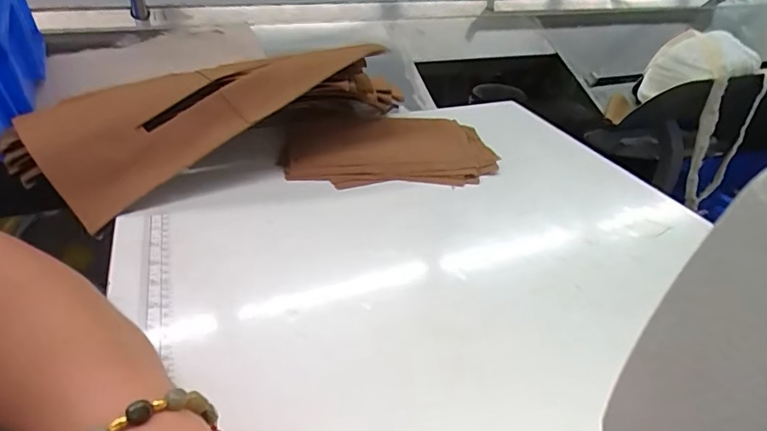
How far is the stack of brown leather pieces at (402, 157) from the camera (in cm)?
56.8
